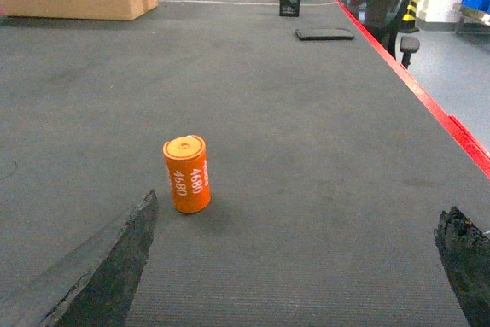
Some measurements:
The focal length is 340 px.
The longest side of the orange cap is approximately 0.088 m.
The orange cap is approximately 0.041 m in width.
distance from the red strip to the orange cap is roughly 0.467 m
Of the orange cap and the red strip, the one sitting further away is the red strip.
